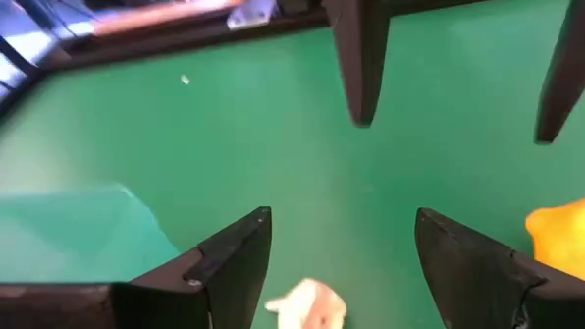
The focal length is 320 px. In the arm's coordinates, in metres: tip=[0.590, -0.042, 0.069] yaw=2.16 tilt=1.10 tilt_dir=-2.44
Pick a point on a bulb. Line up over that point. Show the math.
Bulb: pixel (309, 310)
Going straight down, the gripper lands at: (367, 292)
Error right in the picture ≈ -0.027 m
Error up in the picture ≈ -0.011 m
Picture right, in the arm's axes = (cos(yaw), sin(yaw)) = (cos(2.16), sin(2.16)) = (-0.556, 0.831)
Picture up, in the arm's axes = (-sin(yaw), cos(yaw)) = (-0.831, -0.556)
Move = error right * picture right + error up * picture up = -0.027 * (-0.556, 0.831) + (-0.011) * (-0.831, -0.556) = (0.024, -0.016) m
New position = tip + move = (0.590, -0.042) + (0.024, -0.016) = (0.614, -0.058) m
Length of the move = sqrt(0.024^2 + (-0.016)^2) = 0.029 m
Lined up before the move (within 0.02 m)? 0.029 >= 0.02, so no
